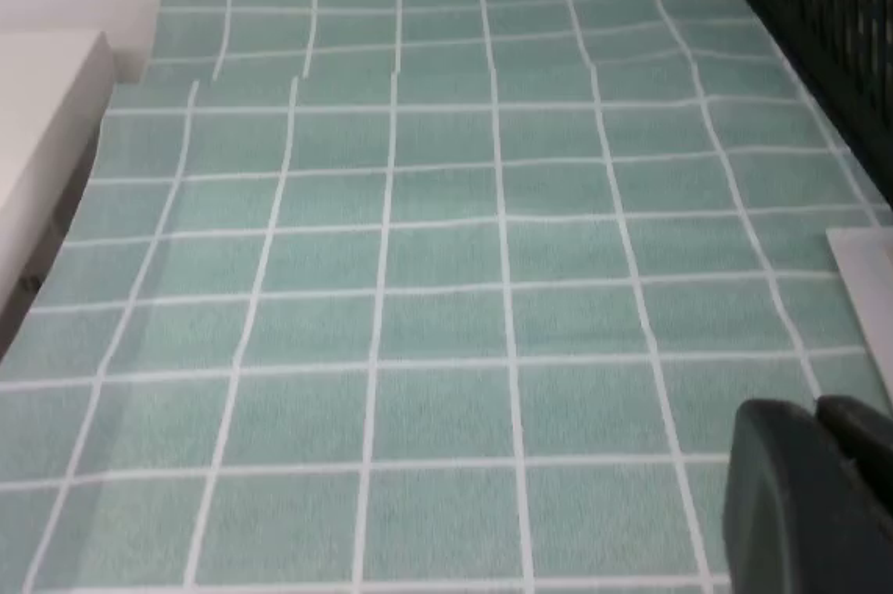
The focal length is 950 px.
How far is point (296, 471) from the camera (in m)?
0.306
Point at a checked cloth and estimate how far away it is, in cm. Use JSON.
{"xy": [438, 283], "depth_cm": 36.8}
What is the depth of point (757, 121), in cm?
43.6
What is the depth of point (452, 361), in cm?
33.7
